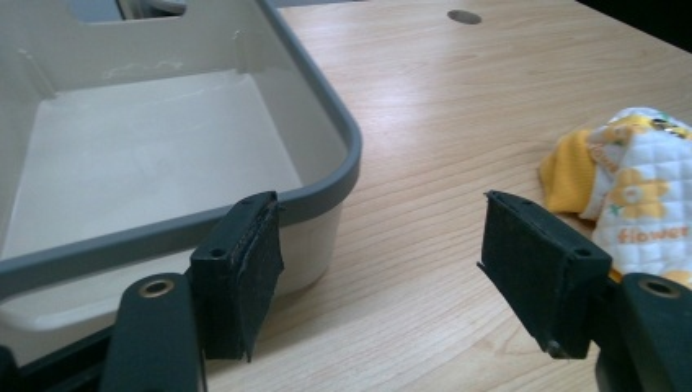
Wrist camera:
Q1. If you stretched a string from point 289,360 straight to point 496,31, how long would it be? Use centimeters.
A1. 48.4 cm.

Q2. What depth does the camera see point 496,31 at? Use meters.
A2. 0.473 m.

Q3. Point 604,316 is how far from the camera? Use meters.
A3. 0.066 m.

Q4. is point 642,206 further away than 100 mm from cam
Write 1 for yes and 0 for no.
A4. 1

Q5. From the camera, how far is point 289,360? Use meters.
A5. 0.172 m.

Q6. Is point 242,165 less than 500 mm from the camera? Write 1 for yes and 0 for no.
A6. 1

